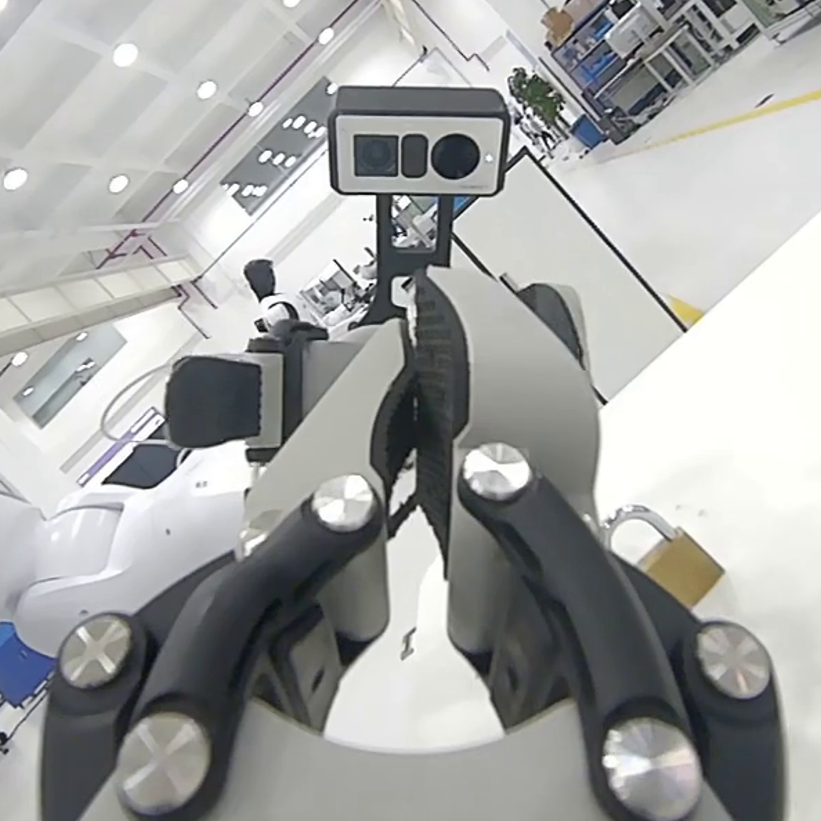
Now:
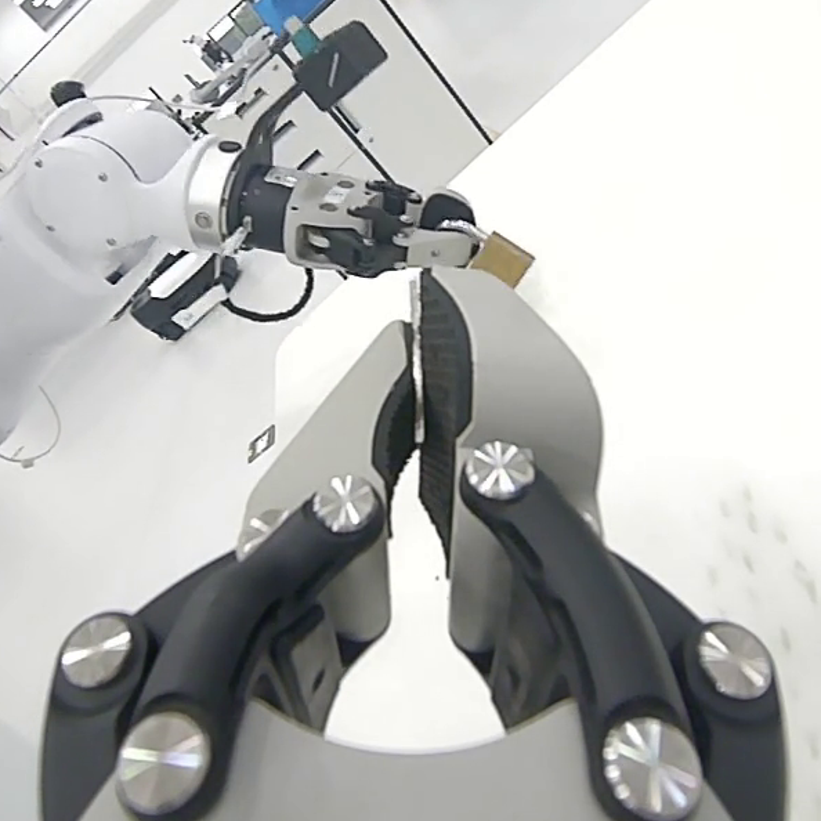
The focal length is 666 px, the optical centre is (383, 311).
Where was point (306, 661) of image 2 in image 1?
on the gripper
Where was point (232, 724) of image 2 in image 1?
on the gripper
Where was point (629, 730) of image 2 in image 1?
on the gripper
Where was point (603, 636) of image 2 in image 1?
on the gripper
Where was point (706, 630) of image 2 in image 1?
on the gripper
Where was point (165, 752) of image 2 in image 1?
on the gripper
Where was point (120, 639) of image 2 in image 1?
on the gripper
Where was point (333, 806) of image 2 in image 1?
on the gripper
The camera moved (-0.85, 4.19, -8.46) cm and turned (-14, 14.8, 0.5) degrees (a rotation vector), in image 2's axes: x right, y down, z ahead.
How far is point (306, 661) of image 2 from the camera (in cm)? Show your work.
Same point in image 1: it moves with the camera, so can't triangulate
Depth: about 8.2 cm
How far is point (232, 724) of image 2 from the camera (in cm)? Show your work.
Same point in image 1: it moves with the camera, so can't triangulate
Depth: about 6.5 cm
